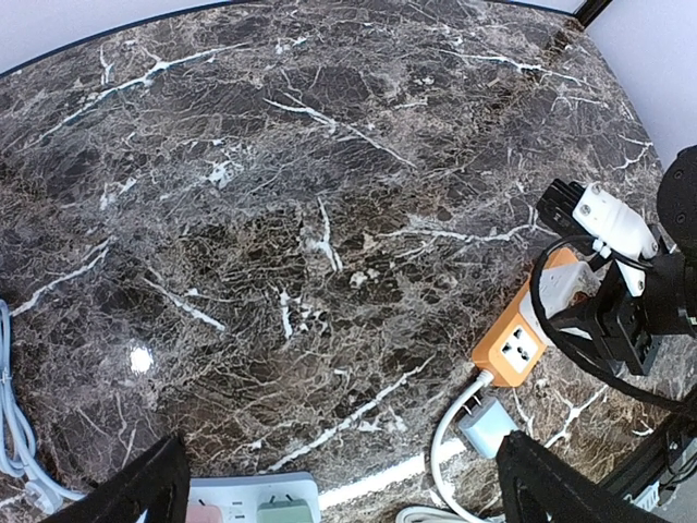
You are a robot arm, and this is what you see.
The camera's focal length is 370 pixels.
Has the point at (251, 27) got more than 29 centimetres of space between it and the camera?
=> yes
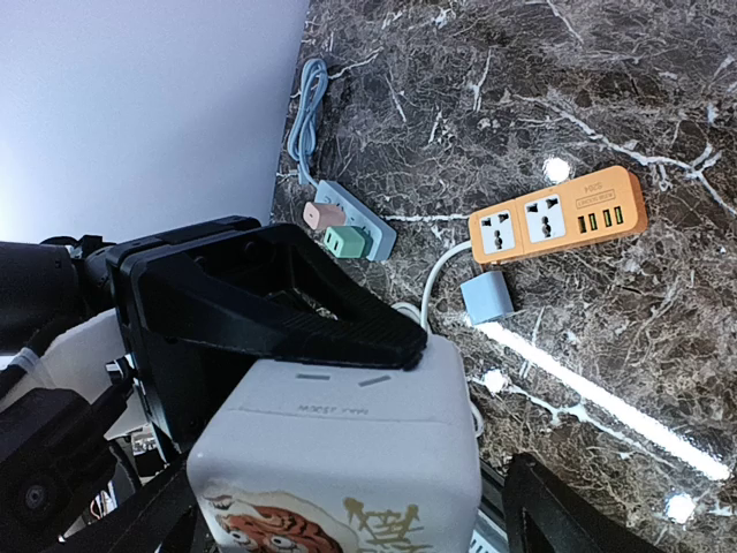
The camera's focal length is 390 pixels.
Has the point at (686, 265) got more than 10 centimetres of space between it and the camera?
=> yes
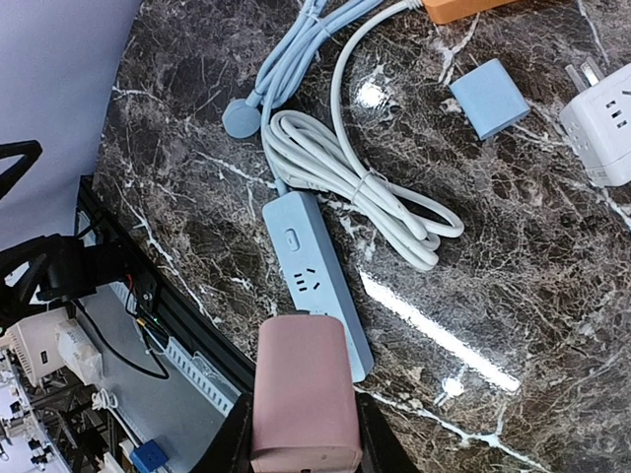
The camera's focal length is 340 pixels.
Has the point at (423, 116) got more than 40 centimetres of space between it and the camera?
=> no
